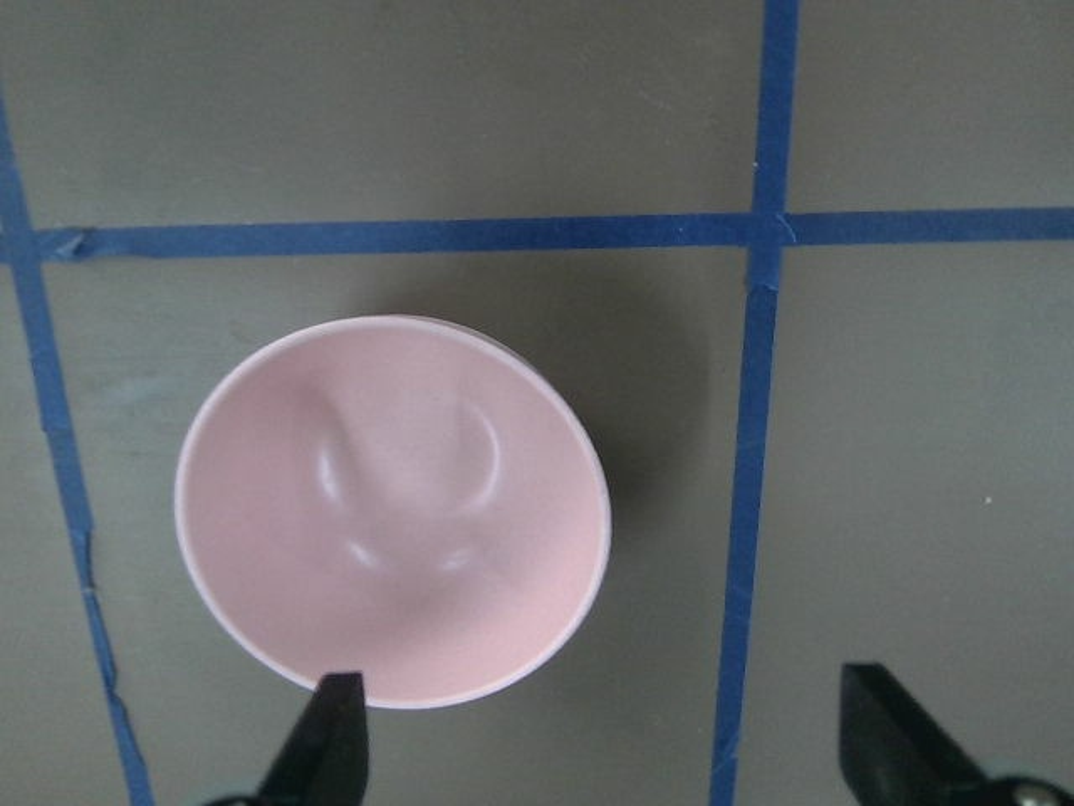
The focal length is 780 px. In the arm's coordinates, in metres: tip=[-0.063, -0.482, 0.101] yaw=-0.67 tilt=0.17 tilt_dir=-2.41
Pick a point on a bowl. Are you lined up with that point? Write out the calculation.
Bowl: at (393, 512)
Where the gripper would land: (590, 559)
Offset right in the image ≈ -0.066 m
Offset up in the image ≈ -0.007 m, after correcting for the viewing angle (in raw pixels, the point is above the landing spot)
Image right, in the arm's axes = (cos(yaw), sin(yaw)) = (cos(-0.67), sin(-0.67)) = (0.784, -0.621)
Image up, in the arm's axes = (-sin(yaw), cos(yaw)) = (0.621, 0.784)
Move = offset right × image right + offset up × image up = -0.066 × (0.784, -0.621) + (-0.007) × (0.621, 0.784) = (-0.056, 0.035) m
Goal = tip + move = (-0.063, -0.482) + (-0.056, 0.035) = (-0.119, -0.447) m
Distance to move = √((-0.056)² + 0.035²) = 0.066 m
Lined up (within 0.02 m)? 0.066 ≥ 0.02, so no
